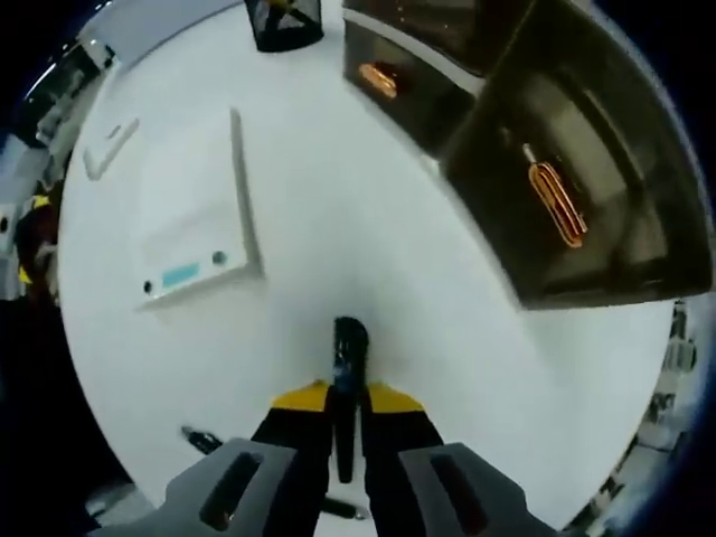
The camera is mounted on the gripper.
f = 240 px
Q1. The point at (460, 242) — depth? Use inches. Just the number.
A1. 5.3

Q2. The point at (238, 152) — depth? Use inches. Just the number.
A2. 5.2

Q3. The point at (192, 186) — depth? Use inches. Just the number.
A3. 4.7

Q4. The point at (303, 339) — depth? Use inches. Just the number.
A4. 5.0

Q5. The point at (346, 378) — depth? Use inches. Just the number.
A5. 4.3

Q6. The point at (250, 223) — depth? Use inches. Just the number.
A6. 5.1

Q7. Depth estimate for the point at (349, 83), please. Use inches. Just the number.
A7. 5.7

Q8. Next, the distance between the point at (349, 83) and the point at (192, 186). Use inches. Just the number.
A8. 5.6

